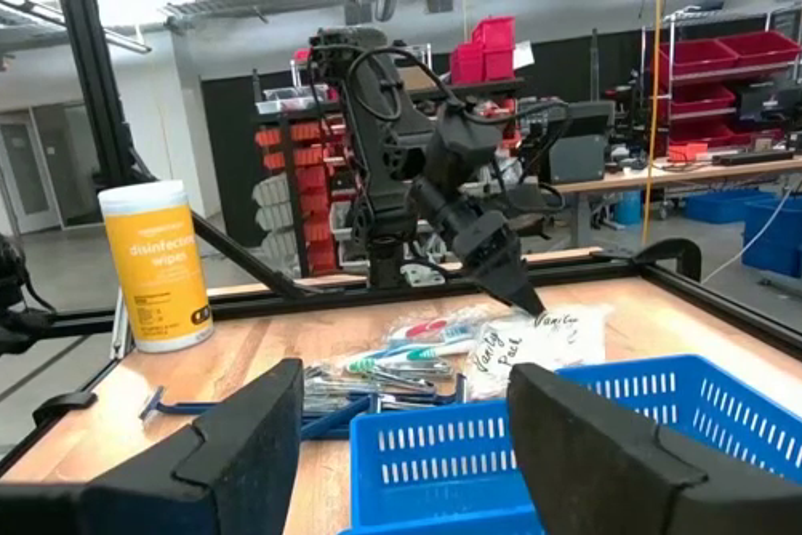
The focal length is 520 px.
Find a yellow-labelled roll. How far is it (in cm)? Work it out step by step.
Position in the image: (148, 217)
Opposite edges: (139, 185), (179, 349)
Size in the image = √((179 − 139)² + (349 − 185)²) = 169 px
Real size ≈ 21.1 cm
Distance from the camera = focal length × real size / size in the image = 520 × 21.1 / 169 = 64.9 cm
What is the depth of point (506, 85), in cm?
239.4
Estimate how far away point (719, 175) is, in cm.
229.5
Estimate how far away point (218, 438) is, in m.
0.07
